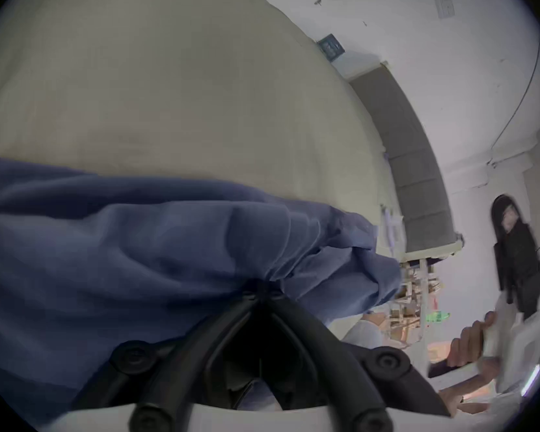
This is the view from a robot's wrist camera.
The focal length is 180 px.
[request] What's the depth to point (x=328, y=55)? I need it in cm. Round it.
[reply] 80 cm
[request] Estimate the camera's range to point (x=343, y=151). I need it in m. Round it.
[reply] 0.33 m
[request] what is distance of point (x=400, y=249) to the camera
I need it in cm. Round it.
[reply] 71 cm
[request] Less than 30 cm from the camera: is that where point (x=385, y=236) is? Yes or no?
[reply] No
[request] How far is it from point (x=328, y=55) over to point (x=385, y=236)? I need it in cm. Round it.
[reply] 108 cm
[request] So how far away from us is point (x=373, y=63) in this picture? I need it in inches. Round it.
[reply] 32 in
